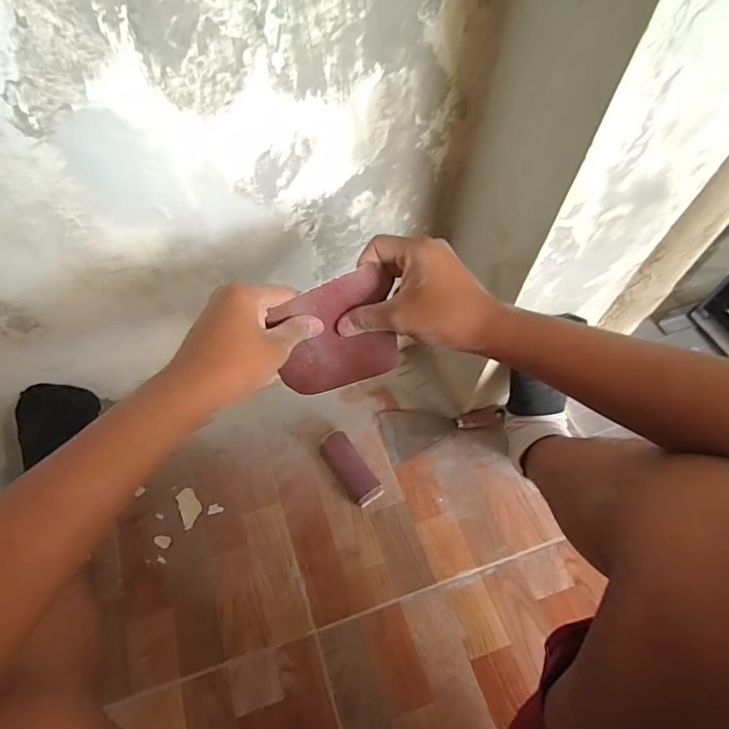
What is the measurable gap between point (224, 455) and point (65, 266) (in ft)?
1.132

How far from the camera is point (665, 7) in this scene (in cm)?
27.6

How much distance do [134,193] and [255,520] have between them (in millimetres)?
444

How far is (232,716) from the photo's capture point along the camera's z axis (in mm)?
506

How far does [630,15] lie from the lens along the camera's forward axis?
0.953 ft

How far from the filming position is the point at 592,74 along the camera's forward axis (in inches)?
12.84

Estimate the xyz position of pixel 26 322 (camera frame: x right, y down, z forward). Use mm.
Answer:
(-364, -43, 470)

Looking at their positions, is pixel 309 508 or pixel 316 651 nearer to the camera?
pixel 316 651

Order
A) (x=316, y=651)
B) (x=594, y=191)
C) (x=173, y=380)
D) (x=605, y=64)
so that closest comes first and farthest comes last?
(x=173, y=380) → (x=605, y=64) → (x=594, y=191) → (x=316, y=651)

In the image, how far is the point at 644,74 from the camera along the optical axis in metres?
0.309

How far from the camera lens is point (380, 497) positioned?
65.4 cm

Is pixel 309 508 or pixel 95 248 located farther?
pixel 309 508

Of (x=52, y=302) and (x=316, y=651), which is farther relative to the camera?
(x=316, y=651)

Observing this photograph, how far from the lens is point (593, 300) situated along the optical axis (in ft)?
1.817

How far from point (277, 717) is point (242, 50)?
2.222ft

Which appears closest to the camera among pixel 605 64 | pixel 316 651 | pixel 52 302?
pixel 605 64

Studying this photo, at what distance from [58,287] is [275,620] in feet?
1.542

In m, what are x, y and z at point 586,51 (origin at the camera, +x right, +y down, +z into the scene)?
(0.149, -0.210, 0.327)

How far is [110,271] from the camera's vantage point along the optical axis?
0.458 metres

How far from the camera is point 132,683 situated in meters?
0.505

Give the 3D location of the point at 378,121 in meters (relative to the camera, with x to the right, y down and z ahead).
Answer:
(0.011, -0.221, 0.430)

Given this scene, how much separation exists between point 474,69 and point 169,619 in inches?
27.67

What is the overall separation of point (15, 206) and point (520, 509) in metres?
0.685
